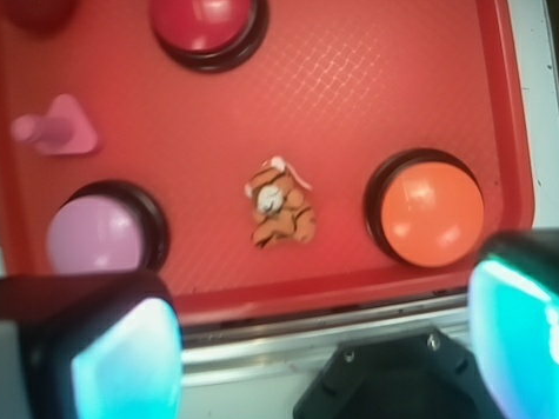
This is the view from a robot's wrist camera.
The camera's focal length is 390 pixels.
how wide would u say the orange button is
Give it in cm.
7.0
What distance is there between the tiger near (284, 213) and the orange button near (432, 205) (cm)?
10.0
